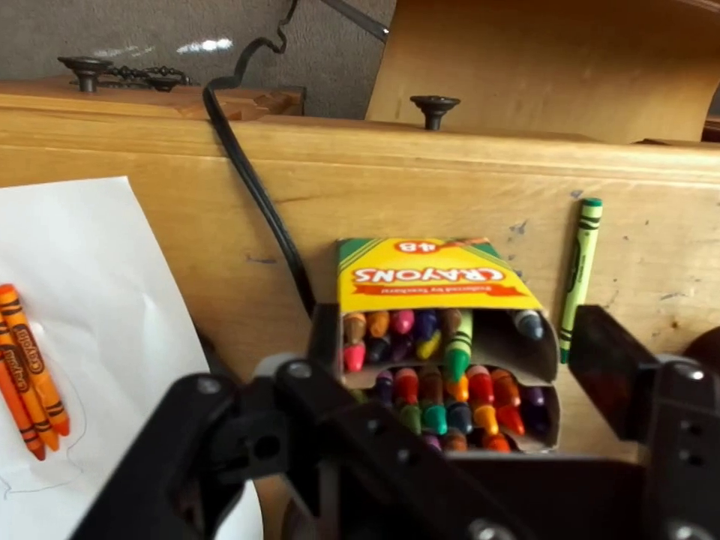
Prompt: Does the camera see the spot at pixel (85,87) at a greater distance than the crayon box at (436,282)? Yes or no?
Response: yes

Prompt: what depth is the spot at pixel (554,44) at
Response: 57.1 centimetres

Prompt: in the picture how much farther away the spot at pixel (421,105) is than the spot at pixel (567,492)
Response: 24.8 centimetres

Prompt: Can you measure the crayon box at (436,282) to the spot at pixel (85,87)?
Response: 26.9 centimetres

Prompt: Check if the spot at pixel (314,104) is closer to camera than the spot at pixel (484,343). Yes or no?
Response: no

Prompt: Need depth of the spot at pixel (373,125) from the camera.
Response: 30.3 centimetres

